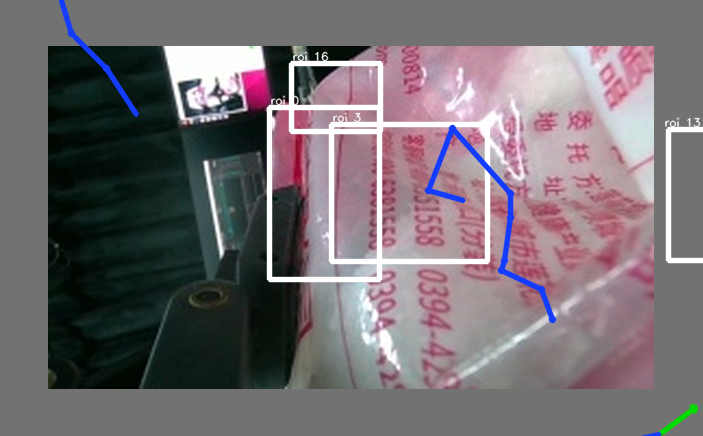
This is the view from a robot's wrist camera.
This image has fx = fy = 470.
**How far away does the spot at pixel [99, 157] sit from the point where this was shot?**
The image puts the spot at pixel [99, 157] at a depth of 9.3 feet.

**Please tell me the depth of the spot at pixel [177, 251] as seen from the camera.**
The scene depth at the spot at pixel [177, 251] is 9.6 feet.

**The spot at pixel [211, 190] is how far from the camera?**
The distance between the lens and the spot at pixel [211, 190] is 8.6 feet.

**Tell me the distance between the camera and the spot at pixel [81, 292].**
The distance from the camera to the spot at pixel [81, 292] is 9.6 feet.

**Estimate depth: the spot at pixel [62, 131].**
The distance between the lens and the spot at pixel [62, 131] is 9.2 feet.

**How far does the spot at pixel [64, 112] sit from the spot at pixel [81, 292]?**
The direct distance between the spot at pixel [81, 292] and the spot at pixel [64, 112] works out to 3.7 feet.

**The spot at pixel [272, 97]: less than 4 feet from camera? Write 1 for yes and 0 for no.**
0

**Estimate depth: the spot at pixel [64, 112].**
The z-distance from the camera to the spot at pixel [64, 112] is 9.2 feet.

